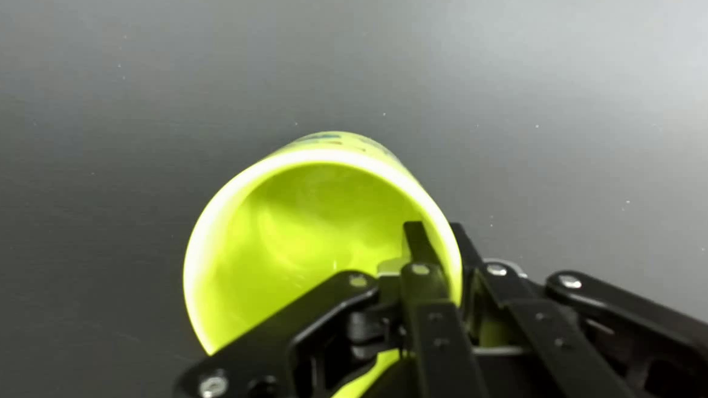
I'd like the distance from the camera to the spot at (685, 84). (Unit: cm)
24.1 cm

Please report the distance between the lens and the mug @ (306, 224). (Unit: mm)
216 mm

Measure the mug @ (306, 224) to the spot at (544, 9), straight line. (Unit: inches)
6.5 in

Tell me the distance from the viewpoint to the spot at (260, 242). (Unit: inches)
7.8 in

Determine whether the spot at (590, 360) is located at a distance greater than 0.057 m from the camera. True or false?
True

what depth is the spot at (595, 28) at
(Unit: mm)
235 mm

